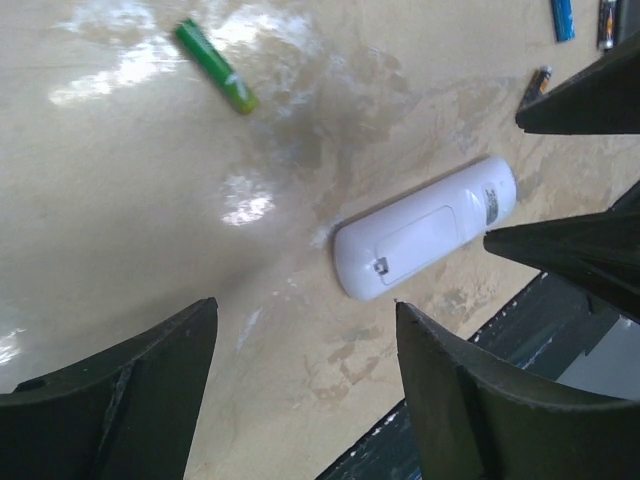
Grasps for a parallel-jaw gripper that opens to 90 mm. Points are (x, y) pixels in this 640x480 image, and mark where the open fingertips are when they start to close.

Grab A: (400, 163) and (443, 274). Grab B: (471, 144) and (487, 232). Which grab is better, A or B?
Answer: A

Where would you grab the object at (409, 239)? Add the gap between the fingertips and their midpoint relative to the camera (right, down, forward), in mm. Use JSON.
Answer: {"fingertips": [[416, 171], [436, 265]], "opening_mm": 65, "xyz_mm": [63, -14, 245]}

